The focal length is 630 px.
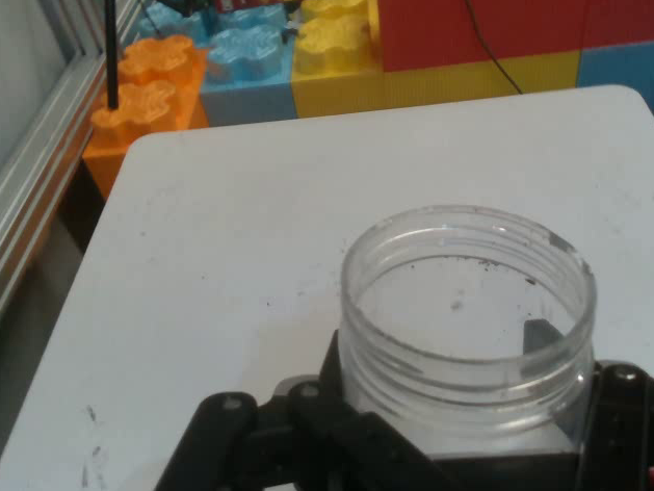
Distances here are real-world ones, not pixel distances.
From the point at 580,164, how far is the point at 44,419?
0.53 metres

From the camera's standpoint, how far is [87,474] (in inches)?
17.92

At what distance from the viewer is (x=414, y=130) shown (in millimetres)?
693

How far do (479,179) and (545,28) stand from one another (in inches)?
15.96

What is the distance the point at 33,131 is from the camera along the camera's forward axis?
87.3 cm

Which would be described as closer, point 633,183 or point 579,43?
point 633,183

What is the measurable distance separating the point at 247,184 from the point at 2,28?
1.563 feet

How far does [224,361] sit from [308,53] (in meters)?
0.60

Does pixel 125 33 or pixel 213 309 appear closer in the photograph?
pixel 213 309

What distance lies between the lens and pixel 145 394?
1.630 ft

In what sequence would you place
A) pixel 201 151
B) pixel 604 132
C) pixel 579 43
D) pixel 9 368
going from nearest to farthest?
pixel 604 132, pixel 201 151, pixel 9 368, pixel 579 43

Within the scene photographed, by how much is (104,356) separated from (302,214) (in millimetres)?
222

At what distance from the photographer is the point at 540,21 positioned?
2.944 ft

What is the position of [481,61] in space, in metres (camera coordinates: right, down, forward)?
(0.230, -0.273, 0.939)

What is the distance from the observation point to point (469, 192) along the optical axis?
613 mm

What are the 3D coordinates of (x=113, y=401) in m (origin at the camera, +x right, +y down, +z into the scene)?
(-0.167, 0.122, 0.497)

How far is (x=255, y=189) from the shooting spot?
656 millimetres

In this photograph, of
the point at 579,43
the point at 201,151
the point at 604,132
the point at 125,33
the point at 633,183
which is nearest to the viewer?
the point at 633,183

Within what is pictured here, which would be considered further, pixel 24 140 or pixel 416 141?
pixel 24 140

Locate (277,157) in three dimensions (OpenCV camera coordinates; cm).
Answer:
(-5.5, -9.7, 69.1)

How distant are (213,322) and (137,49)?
2.151 feet

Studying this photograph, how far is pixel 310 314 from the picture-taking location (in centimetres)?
53.2

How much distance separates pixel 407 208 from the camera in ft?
1.99
